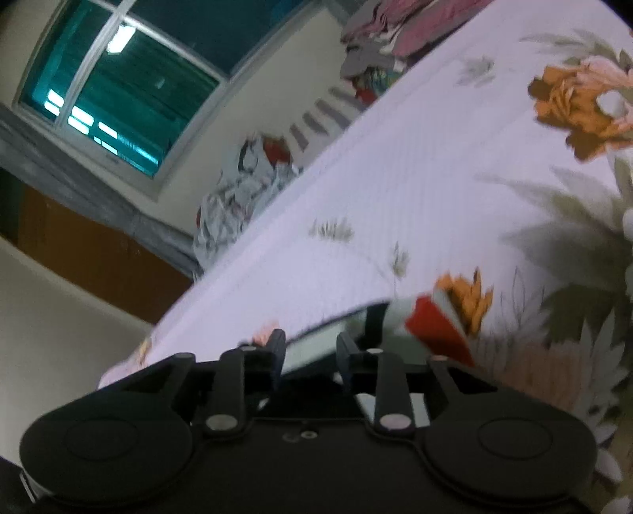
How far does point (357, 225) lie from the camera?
0.244m

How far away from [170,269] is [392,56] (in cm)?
198.0

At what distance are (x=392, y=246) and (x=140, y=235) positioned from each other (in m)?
1.887

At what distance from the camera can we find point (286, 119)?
58.96 inches

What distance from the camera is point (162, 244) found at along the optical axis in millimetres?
1725

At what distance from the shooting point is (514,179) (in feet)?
0.486

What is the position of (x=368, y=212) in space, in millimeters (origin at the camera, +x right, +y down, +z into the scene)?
(47, -48, 241)

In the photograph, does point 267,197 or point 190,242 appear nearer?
point 267,197

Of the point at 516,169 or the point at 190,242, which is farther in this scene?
the point at 190,242

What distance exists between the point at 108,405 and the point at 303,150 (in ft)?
4.224

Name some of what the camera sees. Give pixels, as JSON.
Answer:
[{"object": "window", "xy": [118, 99]}]

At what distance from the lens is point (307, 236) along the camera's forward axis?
0.292m

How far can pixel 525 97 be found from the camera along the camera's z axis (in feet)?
0.507

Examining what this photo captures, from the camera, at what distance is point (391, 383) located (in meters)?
0.073

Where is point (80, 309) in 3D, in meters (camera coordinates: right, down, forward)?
(-2.013, 0.351, 1.934)

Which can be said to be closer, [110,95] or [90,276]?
[110,95]

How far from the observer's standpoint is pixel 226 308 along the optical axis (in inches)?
13.84

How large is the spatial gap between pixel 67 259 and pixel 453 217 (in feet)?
8.716
